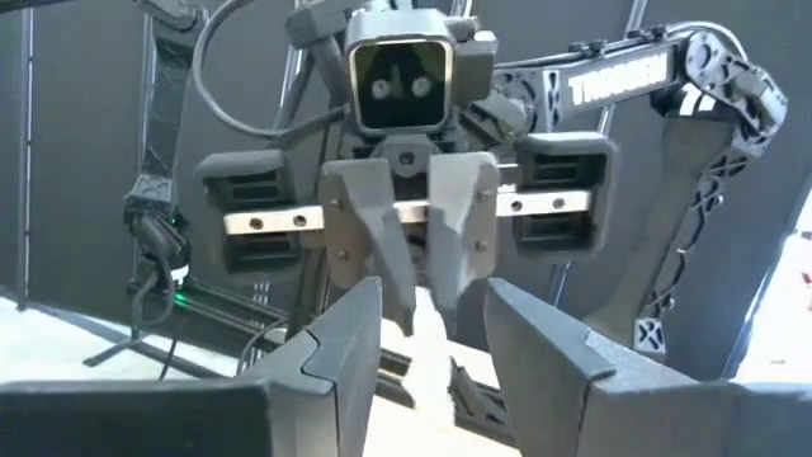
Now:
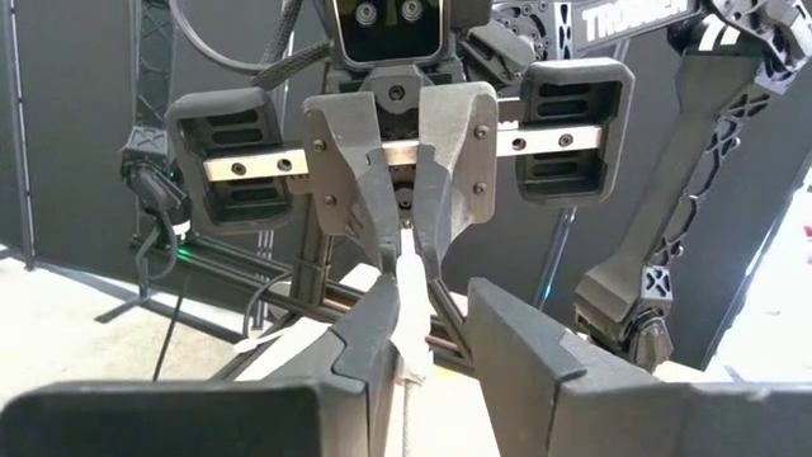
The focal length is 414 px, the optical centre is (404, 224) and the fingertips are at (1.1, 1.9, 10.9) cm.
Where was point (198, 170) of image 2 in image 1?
[218, 224]
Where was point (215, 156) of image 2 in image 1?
[234, 211]
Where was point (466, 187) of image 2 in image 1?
[470, 244]
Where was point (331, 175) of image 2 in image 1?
[346, 232]
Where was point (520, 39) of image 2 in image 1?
[512, 103]
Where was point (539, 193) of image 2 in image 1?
[535, 250]
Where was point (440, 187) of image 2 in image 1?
[449, 245]
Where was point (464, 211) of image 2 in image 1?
[468, 266]
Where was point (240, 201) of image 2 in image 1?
[253, 252]
